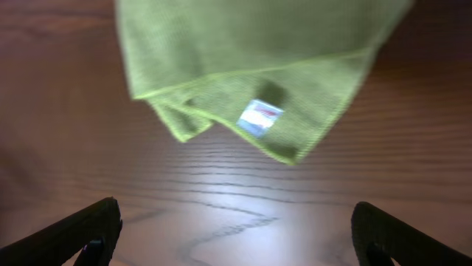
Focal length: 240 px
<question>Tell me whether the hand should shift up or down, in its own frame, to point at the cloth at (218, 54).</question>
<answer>It's up in the gripper's frame.</answer>
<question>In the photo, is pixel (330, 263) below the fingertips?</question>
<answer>Yes.</answer>
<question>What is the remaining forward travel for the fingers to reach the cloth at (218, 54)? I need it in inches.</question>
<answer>About 3.0 inches along the axis.</answer>
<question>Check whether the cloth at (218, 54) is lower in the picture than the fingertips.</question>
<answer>No.</answer>
